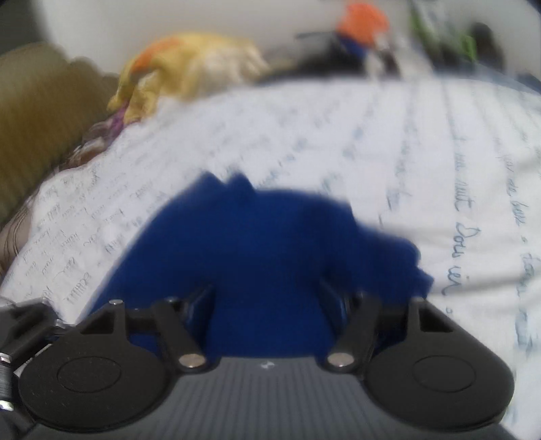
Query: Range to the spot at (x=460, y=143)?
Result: 245 millimetres
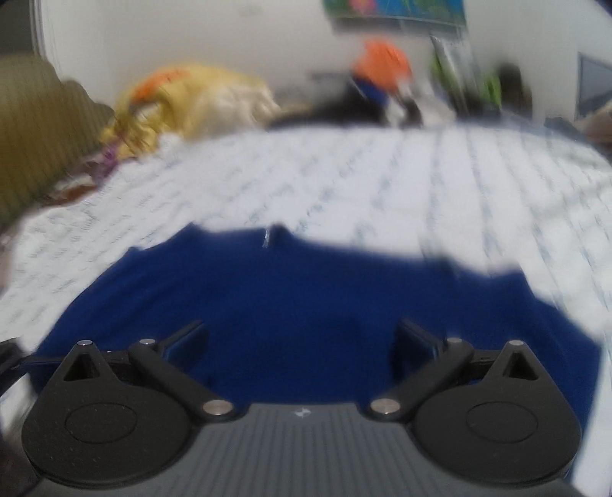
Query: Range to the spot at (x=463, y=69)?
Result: 1607 millimetres
